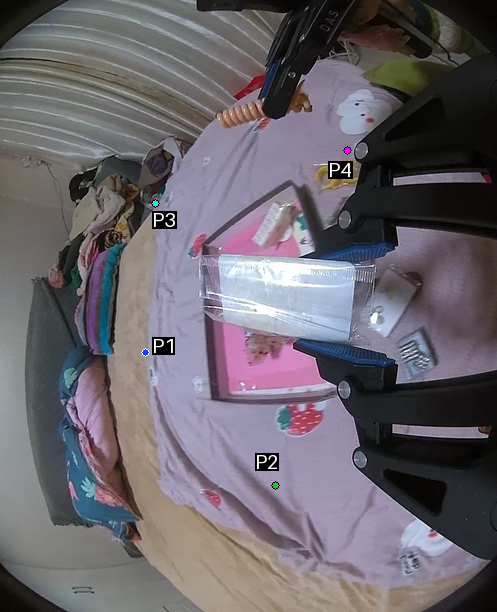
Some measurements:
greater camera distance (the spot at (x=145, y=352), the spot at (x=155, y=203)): spot at (x=155, y=203)
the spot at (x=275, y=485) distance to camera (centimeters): 27.8
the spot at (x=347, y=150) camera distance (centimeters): 27.8
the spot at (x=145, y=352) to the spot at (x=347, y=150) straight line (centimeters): 74.1
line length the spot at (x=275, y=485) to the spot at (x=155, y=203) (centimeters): 175.4
